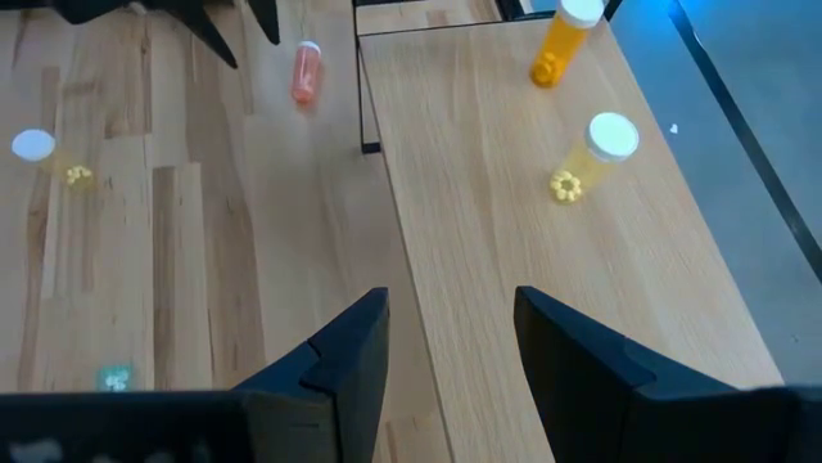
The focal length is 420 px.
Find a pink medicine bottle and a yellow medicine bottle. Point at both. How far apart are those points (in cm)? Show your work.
Pink medicine bottle: at (306, 62), depth ≈ 44.8 cm
Yellow medicine bottle: at (606, 147), depth ≈ 20.9 cm
Offset in the image plane ≈ 25.8 cm
Depth offset = 44.8 - 20.9 = 23.9 cm
Distance = sqrt(offset in the image plane^2 + depth offset^2) = sqrt(25.8^2 + 23.9^2) = 35.2 cm
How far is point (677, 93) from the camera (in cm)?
166.1
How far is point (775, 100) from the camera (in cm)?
168.9
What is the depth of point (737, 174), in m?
1.540
